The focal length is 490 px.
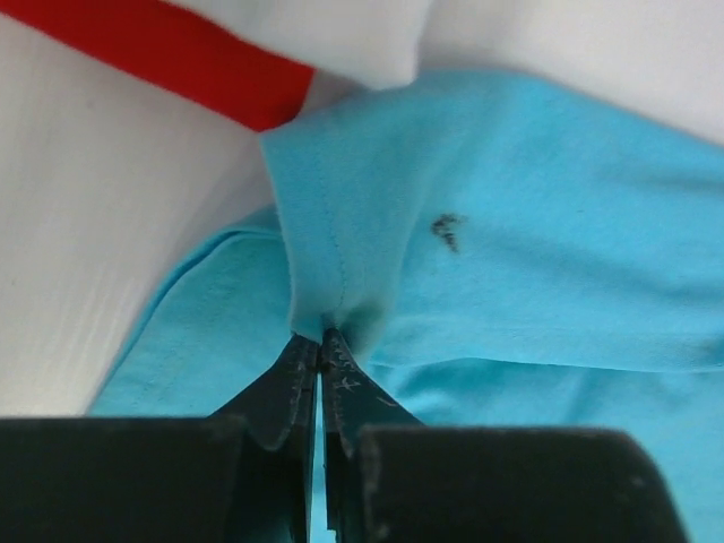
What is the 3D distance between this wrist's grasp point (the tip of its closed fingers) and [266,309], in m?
0.019

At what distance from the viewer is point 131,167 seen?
5.44 inches

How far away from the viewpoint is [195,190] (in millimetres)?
143

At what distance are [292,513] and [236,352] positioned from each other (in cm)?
10.0

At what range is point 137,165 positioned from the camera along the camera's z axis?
13.8cm

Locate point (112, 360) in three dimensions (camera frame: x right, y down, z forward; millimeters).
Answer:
(-84, 30, 155)

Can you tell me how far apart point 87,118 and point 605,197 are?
0.155 m

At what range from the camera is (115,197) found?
140mm

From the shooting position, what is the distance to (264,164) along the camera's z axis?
144 mm

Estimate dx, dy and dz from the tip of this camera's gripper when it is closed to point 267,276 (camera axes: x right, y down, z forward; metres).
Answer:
(-0.016, -0.019, 0.000)

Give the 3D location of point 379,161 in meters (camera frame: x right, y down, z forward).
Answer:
(0.004, -0.029, 0.131)

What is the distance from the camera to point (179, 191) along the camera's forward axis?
14.2cm

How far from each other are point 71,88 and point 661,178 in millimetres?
176

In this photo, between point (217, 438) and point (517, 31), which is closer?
point (217, 438)

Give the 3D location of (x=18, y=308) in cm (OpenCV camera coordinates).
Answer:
(-10.9, 1.2, 14.5)

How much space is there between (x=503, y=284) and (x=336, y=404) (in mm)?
87

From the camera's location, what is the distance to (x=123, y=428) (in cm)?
3.3

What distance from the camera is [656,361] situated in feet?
0.580

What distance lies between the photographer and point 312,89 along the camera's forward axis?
13.0 centimetres

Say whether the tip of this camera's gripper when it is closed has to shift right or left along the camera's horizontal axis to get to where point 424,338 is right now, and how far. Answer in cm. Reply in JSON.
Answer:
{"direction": "right", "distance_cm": 3.3}

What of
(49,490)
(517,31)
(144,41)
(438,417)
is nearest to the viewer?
(49,490)

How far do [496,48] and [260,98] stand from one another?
0.232ft

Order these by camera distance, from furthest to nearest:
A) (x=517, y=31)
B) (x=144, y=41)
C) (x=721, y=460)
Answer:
(x=721, y=460) → (x=517, y=31) → (x=144, y=41)

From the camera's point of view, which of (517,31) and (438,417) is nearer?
(517,31)

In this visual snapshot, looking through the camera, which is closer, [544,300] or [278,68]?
[278,68]

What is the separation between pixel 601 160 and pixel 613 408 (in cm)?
9.2

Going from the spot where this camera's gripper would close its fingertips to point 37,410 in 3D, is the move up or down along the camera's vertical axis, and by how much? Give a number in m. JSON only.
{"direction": "down", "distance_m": 0.027}
